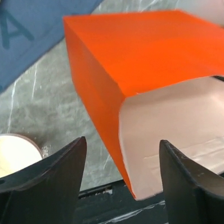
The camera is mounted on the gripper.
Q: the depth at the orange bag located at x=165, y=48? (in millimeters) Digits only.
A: 208
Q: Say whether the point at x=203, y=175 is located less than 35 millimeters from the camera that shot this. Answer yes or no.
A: no
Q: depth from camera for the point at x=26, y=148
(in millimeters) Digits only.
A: 339
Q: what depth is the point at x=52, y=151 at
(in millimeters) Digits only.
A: 405
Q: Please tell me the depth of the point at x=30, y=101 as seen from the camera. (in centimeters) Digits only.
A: 39
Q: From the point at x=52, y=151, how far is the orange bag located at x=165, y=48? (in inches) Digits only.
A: 11
